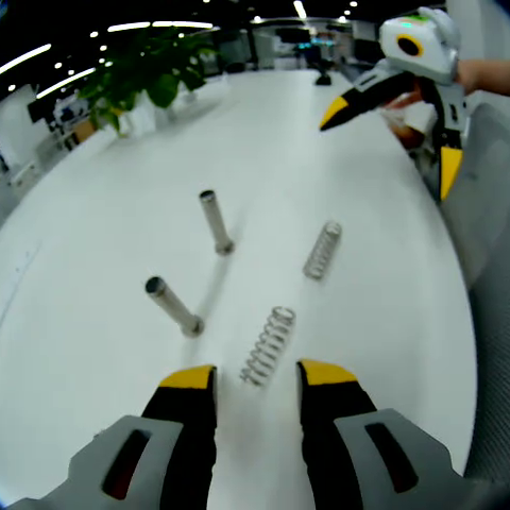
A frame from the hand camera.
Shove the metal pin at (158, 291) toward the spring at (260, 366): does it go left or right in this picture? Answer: right
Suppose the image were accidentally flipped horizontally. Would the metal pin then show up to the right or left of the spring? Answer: right
